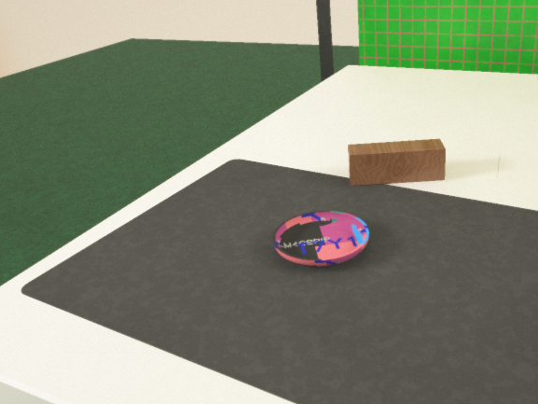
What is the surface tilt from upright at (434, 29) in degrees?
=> 0 degrees
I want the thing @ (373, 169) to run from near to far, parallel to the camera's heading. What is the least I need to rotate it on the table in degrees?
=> 83 degrees
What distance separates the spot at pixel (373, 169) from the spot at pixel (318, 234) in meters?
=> 0.086 m
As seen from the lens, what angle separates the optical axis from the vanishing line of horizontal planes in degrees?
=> 27 degrees
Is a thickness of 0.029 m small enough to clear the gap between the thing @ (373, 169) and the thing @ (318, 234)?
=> yes
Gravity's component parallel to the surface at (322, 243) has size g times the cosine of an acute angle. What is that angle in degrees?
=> 90 degrees
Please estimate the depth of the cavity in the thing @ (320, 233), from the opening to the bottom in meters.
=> 0.008 m
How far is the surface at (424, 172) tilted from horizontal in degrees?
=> 90 degrees
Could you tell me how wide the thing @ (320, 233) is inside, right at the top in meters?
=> 0.057 m
